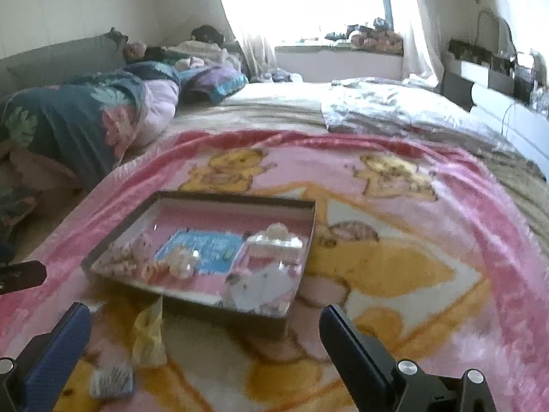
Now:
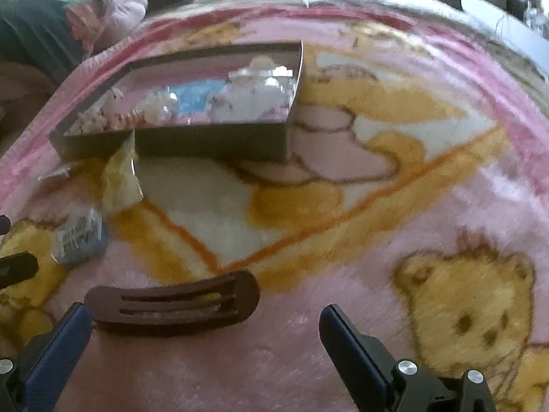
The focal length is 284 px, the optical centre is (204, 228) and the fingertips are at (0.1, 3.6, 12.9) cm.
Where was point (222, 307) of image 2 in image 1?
out of view
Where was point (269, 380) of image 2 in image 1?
out of view
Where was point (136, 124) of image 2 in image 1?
[162, 276]
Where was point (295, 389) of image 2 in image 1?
out of view
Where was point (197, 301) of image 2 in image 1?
out of view
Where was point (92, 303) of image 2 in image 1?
out of view
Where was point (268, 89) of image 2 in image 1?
[278, 275]
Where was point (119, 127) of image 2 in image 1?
[146, 275]
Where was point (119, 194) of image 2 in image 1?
[147, 354]
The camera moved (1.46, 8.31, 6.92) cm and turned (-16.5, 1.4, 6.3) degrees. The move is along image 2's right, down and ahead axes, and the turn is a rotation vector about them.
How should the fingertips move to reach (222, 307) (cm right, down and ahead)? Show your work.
Same point in image 1: out of view, so can't triangulate
Depth ≈ 15.1 cm
Right of the camera = (x − centre x) × depth ÷ focal length = (222 − 204) × 15.1 ÷ 284 = 1.0 cm
Down from the camera = (y − centre y) × depth ÷ focal length = (307 − 228) × 15.1 ÷ 284 = 4.2 cm
Offset = (right, down, depth) − fingertips = (1.0, 4.2, 15.1) − (0.1, 3.6, 12.9) = (0.9, 0.6, 2.2) cm
Is that point where the fingertips would close? no
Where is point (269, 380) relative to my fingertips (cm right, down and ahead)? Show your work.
Same point in image 1: out of view, so can't triangulate
Depth ≈ 13.3 cm
Right of the camera ≈ 3.4 cm
Down from the camera ≈ 8.1 cm
Offset = (right, down, depth) − fingertips = (3.4, 8.1, 13.3) − (0.1, 3.6, 12.9) = (3.3, 4.5, 0.4) cm
Is that point where the fingertips would close? no
